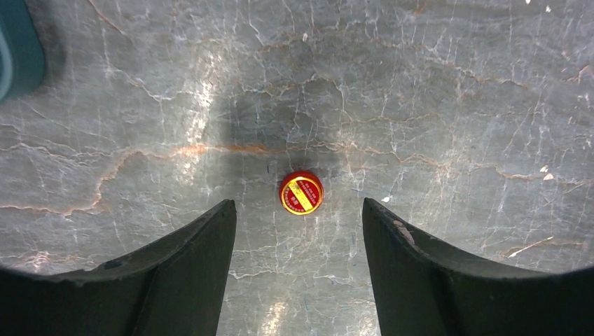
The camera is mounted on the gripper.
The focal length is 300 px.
**Tell me how far it is between the shallow teal tray at pixel (21, 52) and the untouched red tin at pixel (302, 189). Report lengths in m. Round it. Tell me briefly.**
My estimate is 0.14 m.

**Determine whether the untouched red tin at pixel (302, 189) is narrower than 0.059 m.**
Yes.

